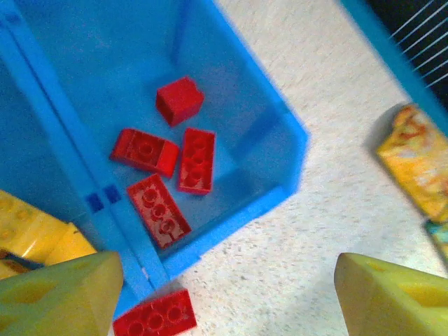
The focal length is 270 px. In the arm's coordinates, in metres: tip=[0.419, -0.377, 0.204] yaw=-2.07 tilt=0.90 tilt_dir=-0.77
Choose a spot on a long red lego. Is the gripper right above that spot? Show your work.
Long red lego: at (162, 217)
Spot straight below the gripper: (175, 271)
Gap right in the image ≈ -0.011 m
Gap up in the image ≈ 0.047 m
Image right, in the arm's axes = (cos(yaw), sin(yaw)) = (cos(-2.07), sin(-2.07)) = (-0.479, -0.878)
Image up, in the arm's axes = (-sin(yaw), cos(yaw)) = (0.878, -0.479)
Move = gap right × image right + gap up × image up = -0.011 × (-0.479, -0.878) + 0.047 × (0.878, -0.479) = (0.047, -0.013) m
Target = tip + move = (0.419, -0.377) + (0.047, -0.013) = (0.466, -0.390) m
Distance to move = √(0.047² + (-0.013)²) = 0.049 m
Lined up (within 0.02 m)? 0.049 ≥ 0.02, so no
